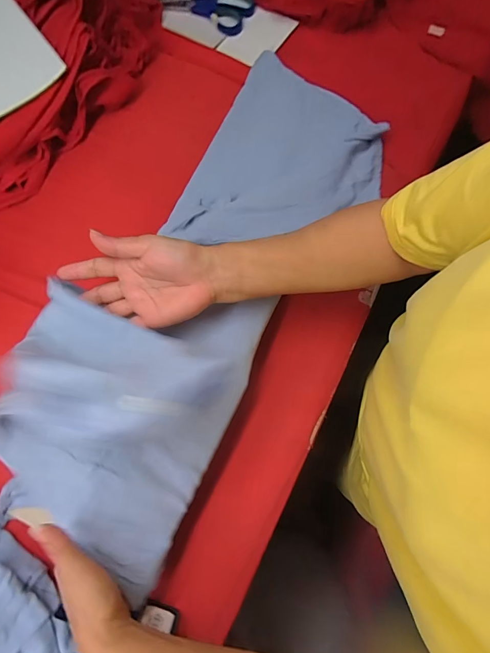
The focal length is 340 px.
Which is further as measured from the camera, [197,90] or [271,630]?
[271,630]

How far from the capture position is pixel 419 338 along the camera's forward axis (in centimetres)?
27.0

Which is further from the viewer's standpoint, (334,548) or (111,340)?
(334,548)

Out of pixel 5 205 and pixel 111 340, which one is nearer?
pixel 111 340

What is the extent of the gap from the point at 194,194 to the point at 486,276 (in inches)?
14.46

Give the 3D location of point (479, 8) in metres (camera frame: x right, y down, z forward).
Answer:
(0.357, -0.480, 0.556)

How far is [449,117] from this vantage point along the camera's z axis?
512mm

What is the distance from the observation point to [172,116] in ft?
1.829

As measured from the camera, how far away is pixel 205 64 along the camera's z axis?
1.822ft

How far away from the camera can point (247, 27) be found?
0.570 meters

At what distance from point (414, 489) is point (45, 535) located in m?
0.300

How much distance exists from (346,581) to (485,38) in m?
1.226

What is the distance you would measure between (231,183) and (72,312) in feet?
0.881

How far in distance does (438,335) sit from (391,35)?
559 millimetres

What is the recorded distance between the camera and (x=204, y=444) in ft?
1.173

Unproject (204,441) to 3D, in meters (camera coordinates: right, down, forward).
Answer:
(-0.043, 0.125, 0.358)

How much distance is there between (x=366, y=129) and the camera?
0.495m

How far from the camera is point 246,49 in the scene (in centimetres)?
56.9

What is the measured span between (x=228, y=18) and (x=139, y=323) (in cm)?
52.8

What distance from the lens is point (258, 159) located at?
0.486m

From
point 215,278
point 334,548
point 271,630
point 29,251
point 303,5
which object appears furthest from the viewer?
point 334,548

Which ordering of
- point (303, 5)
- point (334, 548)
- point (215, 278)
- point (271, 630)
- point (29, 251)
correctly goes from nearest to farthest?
point (215, 278) → point (29, 251) → point (303, 5) → point (271, 630) → point (334, 548)

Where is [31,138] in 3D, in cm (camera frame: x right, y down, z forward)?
(-28.1, -24.3, 47.0)
